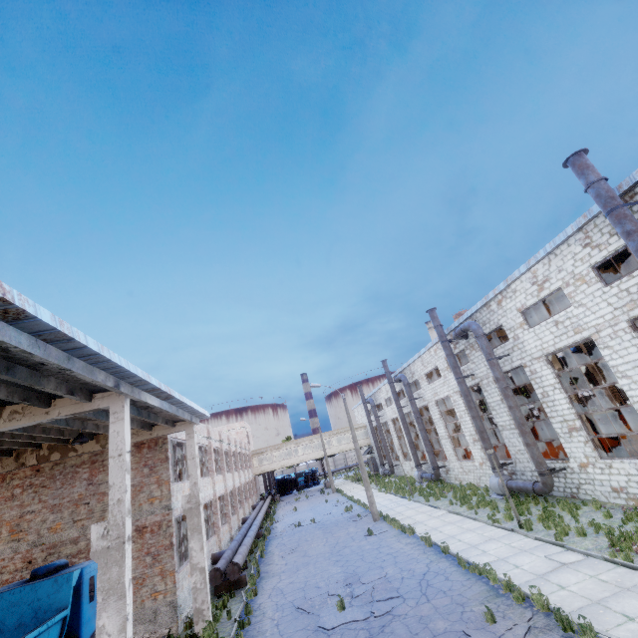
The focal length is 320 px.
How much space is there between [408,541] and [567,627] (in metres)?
9.85

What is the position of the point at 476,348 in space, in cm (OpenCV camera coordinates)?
(1071, 201, 2175)

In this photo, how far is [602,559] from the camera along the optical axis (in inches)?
394

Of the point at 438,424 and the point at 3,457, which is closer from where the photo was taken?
the point at 3,457

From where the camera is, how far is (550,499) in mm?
16984

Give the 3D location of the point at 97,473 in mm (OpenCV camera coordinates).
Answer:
(-10142, 7042, 14586)

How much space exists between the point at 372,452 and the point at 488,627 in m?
46.6

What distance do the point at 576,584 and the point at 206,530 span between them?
29.4 meters

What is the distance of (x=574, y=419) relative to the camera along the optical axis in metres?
15.5

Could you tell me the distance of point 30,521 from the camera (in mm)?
13641

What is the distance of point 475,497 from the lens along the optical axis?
21.4 meters

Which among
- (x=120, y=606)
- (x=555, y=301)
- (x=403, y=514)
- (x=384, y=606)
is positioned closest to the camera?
(x=120, y=606)

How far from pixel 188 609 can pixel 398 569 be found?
938cm

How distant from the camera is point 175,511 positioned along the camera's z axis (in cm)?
1469

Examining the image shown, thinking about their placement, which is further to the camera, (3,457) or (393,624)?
(3,457)

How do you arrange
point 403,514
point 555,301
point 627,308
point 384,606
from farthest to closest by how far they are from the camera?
point 555,301 > point 403,514 > point 627,308 > point 384,606

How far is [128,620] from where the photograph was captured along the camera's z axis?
695cm

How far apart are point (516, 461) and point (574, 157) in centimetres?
1710

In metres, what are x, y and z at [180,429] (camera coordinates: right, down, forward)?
(-6.47, 5.16, 14.95)

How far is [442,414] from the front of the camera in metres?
28.4

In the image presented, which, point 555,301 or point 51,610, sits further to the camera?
point 555,301

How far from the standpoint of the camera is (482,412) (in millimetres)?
51781

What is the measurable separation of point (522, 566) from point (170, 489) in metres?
14.2
